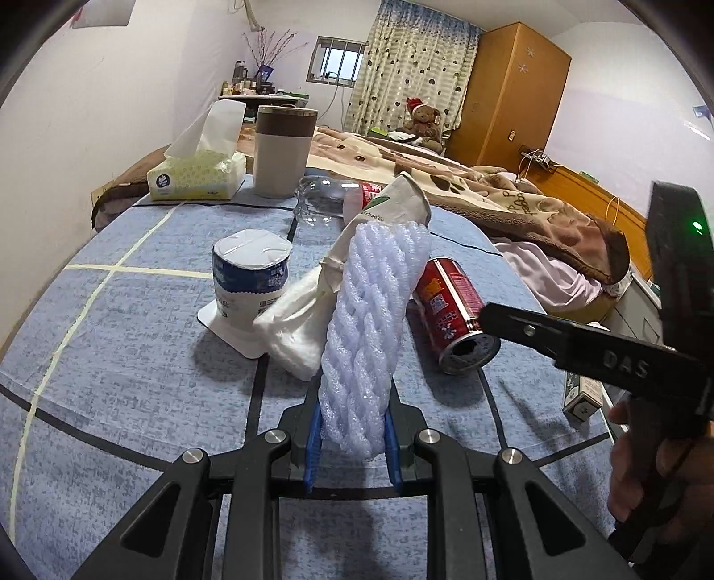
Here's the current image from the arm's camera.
[request] depth from camera for the blue patterned worktop at pixel (134, 357)
Answer in a sentence.
[reply] From the viewpoint of this photo, the blue patterned worktop at pixel (134, 357) is 134 millimetres away.
[request] Which sits closer to the camera, the folded white tissue wad at pixel (296, 321) or the surface at (501, 495), in this frame? Answer in a sentence.
[reply] Of the folded white tissue wad at pixel (296, 321) and the surface at (501, 495), the shallower in depth is the surface at (501, 495).
[request] ok so the surface at (331, 543) and the white-and-blue foil-lidded tub at pixel (250, 276), which one is further away from the camera in this shot
Answer in a sentence.
[reply] Of the surface at (331, 543) and the white-and-blue foil-lidded tub at pixel (250, 276), the one sitting further away is the white-and-blue foil-lidded tub at pixel (250, 276).
[request] Estimate how far from the lens the surface at (477, 166) is. Answer in a sentence.
[reply] The picture puts the surface at (477, 166) at a depth of 1685 millimetres.
